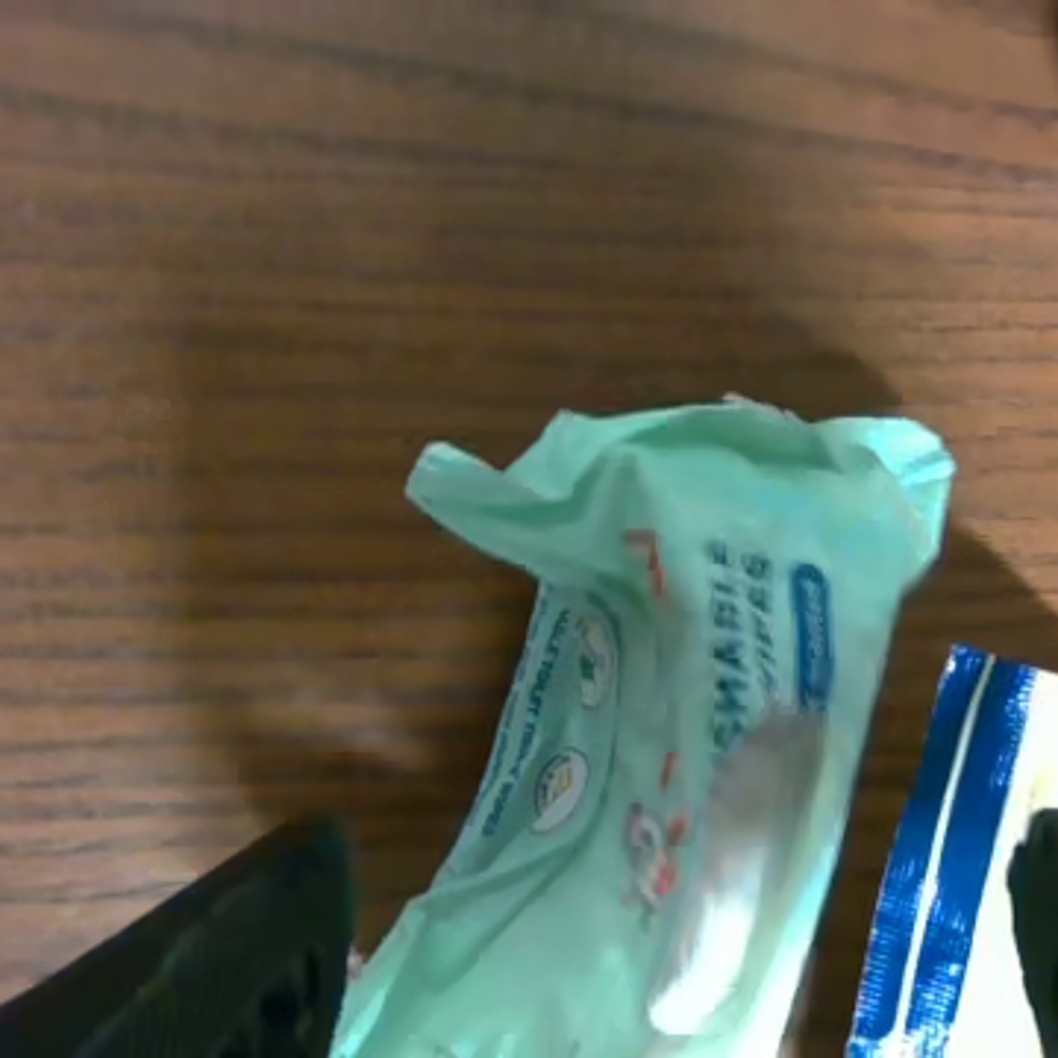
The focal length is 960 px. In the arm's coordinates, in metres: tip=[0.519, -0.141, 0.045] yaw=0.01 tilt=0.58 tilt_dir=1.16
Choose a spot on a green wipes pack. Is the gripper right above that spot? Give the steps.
Green wipes pack: pixel (668, 706)
Where the gripper would land: (663, 865)
Error right in the image ≈ 0.001 m
Error up in the image ≈ 0.016 m
Image right, in the arm's axes = (cos(yaw), sin(yaw)) = (cos(0.01), sin(0.01)) = (1.000, 0.010)
Image up, in the arm's axes = (-sin(yaw), cos(yaw)) = (-0.010, 1.000)
Move = error right · image right + error up · image up = 0.001 · (1.000, 0.010) + 0.016 · (-0.010, 1.000) = (0.001, 0.016) m
Target = tip + move = (0.519, -0.141) + (0.001, 0.016) = (0.520, -0.125) m
Length of the move = √(0.001² + 0.016²) = 0.016 m
Lined up (within 0.02 m)? 0.016 < 0.02, so yes
